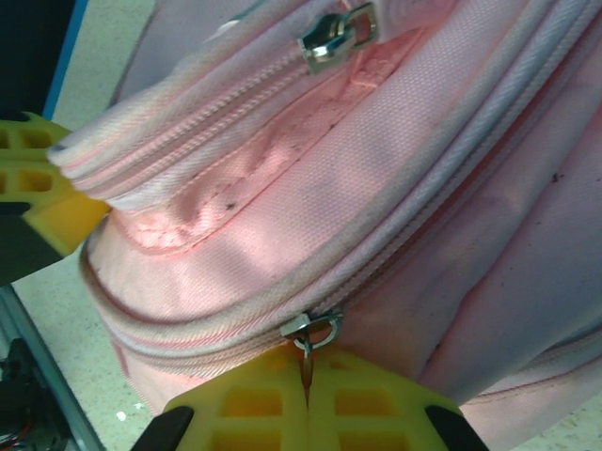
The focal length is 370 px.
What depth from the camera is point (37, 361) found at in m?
0.478

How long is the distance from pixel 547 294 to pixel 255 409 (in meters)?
0.083

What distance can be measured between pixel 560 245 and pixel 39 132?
0.185m

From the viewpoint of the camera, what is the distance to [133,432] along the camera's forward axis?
0.341 m

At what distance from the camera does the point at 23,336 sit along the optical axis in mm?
516

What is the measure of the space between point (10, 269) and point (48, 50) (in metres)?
0.633

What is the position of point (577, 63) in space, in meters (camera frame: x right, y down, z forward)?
(0.070, -0.042, 0.093)

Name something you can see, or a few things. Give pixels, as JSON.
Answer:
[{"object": "zip slider", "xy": [313, 329]}]

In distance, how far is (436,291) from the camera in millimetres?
97

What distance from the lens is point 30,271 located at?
151 millimetres

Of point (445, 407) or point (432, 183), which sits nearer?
point (445, 407)

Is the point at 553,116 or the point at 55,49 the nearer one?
the point at 553,116

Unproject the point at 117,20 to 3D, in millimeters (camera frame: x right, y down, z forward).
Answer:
(-244, -276, 481)

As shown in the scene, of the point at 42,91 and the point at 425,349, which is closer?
the point at 425,349

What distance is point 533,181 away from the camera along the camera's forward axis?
96 millimetres

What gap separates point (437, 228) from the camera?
3.73 inches

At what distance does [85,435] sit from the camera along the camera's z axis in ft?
1.280

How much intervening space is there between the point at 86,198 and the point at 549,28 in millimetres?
156
